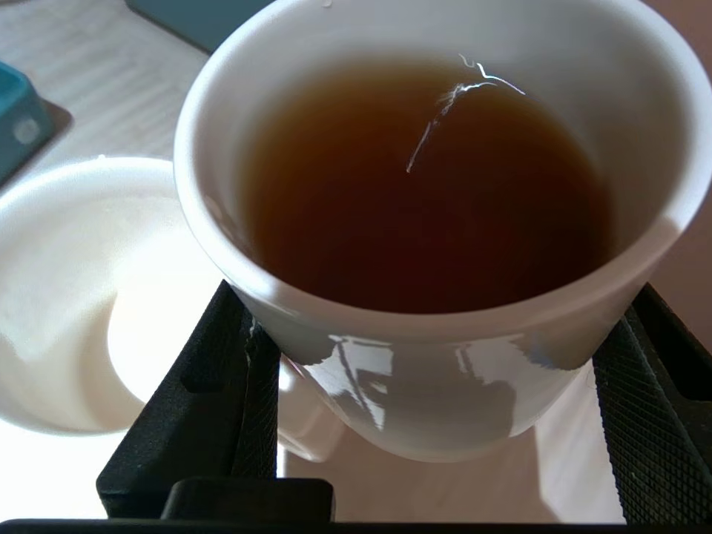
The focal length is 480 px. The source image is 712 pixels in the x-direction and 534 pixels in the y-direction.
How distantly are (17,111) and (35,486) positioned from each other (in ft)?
0.552

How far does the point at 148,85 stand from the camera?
285mm

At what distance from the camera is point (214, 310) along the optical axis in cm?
8.9

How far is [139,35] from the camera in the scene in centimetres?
29.9

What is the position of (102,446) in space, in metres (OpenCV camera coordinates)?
(-0.067, 0.047, 0.131)

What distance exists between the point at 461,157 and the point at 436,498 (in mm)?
173

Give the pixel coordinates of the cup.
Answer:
[429,400]

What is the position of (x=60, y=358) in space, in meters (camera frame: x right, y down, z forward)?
(-0.128, 0.040, 0.218)

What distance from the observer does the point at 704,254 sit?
13.93 inches

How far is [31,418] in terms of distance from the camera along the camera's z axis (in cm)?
14.4

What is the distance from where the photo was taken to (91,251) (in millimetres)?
186

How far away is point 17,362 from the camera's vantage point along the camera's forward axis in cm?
16.5

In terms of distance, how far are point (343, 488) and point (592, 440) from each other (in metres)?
0.130

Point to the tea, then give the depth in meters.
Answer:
[429,186], 0.110 meters

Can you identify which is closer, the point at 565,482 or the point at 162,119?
the point at 565,482

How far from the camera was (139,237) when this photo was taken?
0.626 ft

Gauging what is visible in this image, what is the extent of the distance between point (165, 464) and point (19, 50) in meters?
0.311

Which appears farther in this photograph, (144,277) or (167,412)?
(144,277)

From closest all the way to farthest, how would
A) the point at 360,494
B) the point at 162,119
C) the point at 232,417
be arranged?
1. the point at 232,417
2. the point at 360,494
3. the point at 162,119
